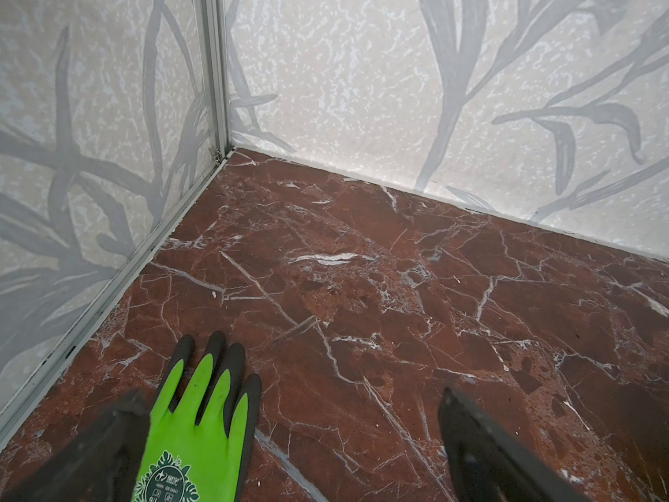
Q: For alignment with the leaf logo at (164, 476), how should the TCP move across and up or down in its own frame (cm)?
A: 9.9 left; 17.3 down
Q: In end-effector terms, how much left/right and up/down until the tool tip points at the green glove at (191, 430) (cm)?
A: 8.4 left; 16.3 down
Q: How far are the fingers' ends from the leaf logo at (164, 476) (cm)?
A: 21.1
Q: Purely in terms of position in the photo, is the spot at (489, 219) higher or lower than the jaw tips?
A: higher
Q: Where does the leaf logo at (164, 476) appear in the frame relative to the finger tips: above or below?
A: below
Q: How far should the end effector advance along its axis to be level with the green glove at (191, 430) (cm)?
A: 9.6
